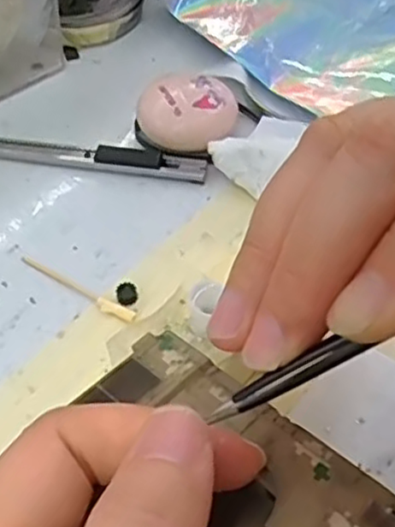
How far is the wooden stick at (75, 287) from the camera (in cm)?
28.7
